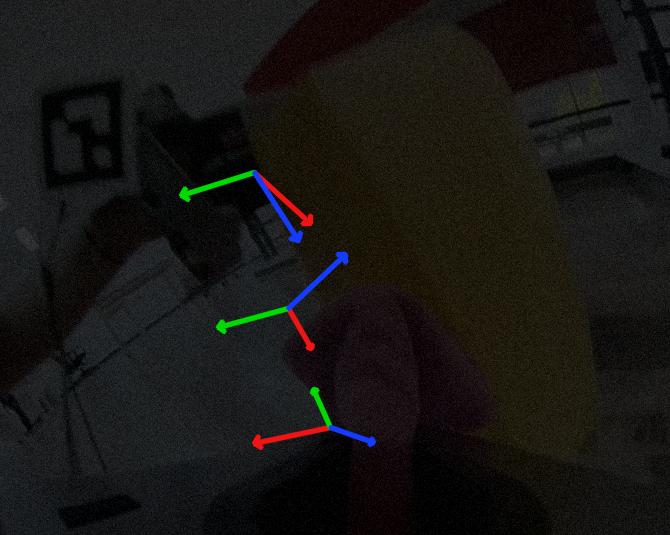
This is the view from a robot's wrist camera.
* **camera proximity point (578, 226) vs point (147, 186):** point (147, 186)
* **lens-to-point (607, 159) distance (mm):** 651
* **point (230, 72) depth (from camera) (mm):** 2669
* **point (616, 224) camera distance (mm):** 369
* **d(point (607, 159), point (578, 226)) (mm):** 591
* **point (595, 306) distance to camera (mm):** 243
